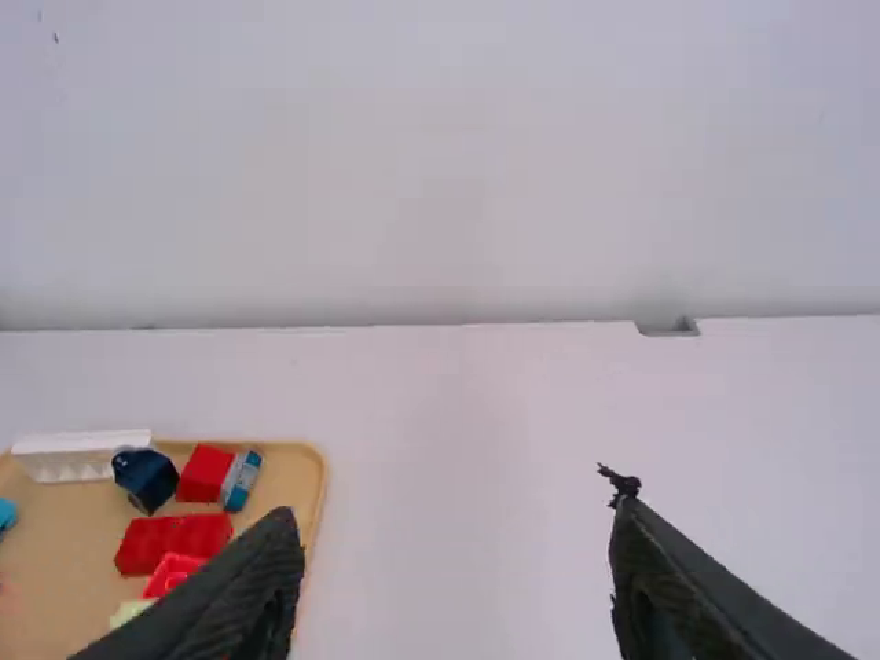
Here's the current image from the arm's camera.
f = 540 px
In this camera frame, the fingers aim at the tan tray located at 62,587 once they move down.
In the left-right direction, the red block located at 202,475 is displaced from the claw by 18.0 cm left.
Measured left/right from the fingertips, the tan tray located at 62,587 sits 25.1 cm left.
